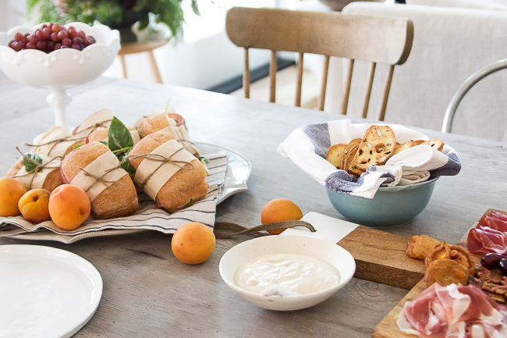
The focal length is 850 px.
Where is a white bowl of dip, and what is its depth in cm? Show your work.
Position in the image: (285, 270)
Endpoints: (220, 272), (356, 268)
Size in the image = √((356 - 220)² + (272 - 268)²) = 136 px
True size ≈ 15.7 cm
Distance = focal length × true size / size in the image = 850 × 15.7 / 136 = 98.1 cm
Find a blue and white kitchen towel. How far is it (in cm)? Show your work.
Position in the image: (375, 176)
Endpoints: (278, 148), (459, 167)
Size in the image = √((459 - 278)² + (167 - 148)²) = 182 px
True size ≈ 23.4 cm
Distance = focal length × true size / size in the image = 850 × 23.4 / 182 = 109.3 cm
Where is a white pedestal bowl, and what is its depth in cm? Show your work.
Position in the image: (58, 63)
Endpoints: (0, 66), (114, 60)
Size in the image = √((114 - 0)² + (66 - 60)²) = 114 px
True size ≈ 18.0 cm
Distance = focal length × true size / size in the image = 850 × 18.0 / 114 = 134.2 cm
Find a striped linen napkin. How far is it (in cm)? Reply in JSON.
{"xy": [136, 218], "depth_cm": 112.7}
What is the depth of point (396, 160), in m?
1.08
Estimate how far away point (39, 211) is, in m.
1.12
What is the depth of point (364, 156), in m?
1.12
